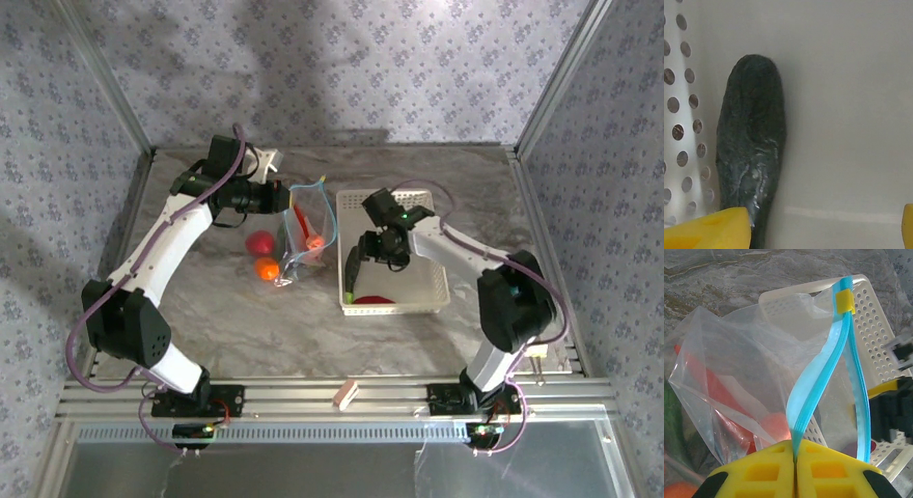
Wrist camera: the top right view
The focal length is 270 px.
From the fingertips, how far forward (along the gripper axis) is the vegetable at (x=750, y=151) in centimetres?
5.3 centimetres

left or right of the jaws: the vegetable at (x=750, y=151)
left

